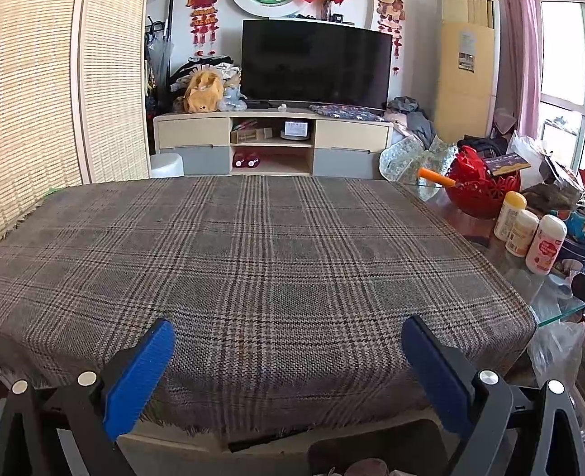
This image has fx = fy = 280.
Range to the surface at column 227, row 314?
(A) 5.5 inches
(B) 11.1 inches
B
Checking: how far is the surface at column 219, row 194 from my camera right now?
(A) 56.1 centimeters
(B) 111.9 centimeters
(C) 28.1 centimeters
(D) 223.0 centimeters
A
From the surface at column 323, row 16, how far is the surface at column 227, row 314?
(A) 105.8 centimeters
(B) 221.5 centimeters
B
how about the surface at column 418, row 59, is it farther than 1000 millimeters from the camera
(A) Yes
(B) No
A
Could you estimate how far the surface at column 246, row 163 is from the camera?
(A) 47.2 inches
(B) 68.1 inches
B
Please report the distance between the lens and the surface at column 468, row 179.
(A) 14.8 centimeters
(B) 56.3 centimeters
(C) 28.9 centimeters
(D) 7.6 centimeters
B
